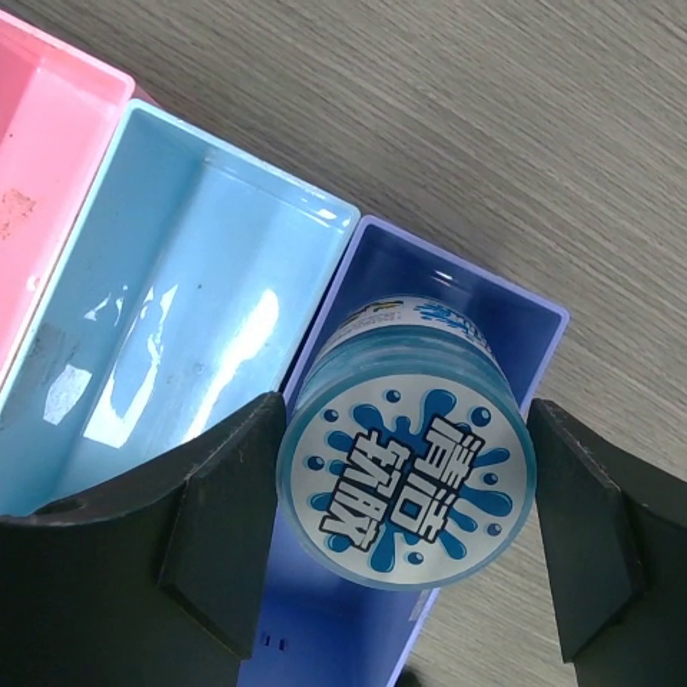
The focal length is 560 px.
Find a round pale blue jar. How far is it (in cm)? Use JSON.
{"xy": [407, 461], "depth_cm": 12.5}
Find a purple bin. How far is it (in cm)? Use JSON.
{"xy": [329, 630], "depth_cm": 23.8}
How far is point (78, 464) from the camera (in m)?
0.237
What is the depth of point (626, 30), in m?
0.247
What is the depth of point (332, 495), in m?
0.127
